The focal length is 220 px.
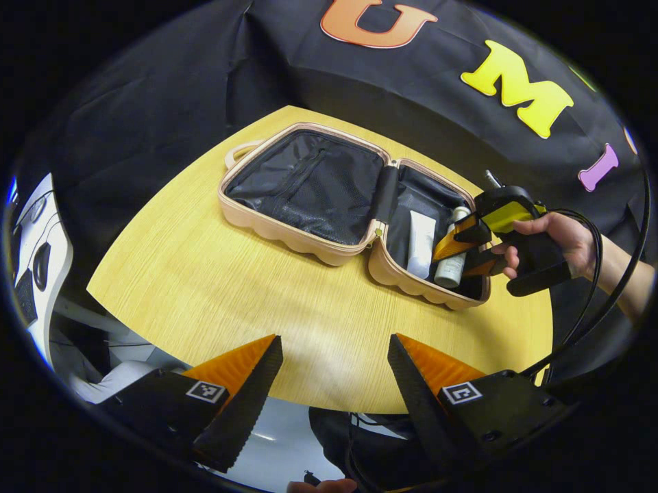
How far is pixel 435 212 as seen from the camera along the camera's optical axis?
15.87 inches

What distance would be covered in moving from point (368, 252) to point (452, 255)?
0.127 metres

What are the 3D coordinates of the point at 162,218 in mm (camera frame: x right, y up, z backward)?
(-241, 47, -243)

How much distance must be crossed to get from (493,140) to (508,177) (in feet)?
0.522

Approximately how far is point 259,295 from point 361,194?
21.8 cm

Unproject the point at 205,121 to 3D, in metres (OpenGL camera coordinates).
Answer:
(-0.398, 0.448, -0.495)

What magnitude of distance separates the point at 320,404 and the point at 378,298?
0.579 feet

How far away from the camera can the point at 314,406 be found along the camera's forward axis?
182 millimetres

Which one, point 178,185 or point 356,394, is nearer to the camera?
point 356,394

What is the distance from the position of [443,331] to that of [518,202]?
0.238 m

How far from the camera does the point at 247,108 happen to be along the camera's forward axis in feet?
1.712

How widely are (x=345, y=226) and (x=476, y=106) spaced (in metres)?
0.521

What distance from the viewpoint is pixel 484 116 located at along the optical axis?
1.163 ft

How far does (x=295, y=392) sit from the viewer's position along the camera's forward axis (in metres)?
0.187

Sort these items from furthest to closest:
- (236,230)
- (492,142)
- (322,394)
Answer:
(492,142) > (236,230) > (322,394)

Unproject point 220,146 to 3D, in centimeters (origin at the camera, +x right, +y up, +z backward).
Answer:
(-21.9, 22.6, -35.0)

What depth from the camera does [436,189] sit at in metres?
0.392

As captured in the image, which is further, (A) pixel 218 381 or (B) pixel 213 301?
(B) pixel 213 301

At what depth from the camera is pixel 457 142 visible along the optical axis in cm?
45.9

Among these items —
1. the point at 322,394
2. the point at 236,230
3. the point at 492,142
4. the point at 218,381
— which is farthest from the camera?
the point at 492,142

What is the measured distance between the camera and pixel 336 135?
38.4 cm

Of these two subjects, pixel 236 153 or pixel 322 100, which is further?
pixel 322 100

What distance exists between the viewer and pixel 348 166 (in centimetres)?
35.1
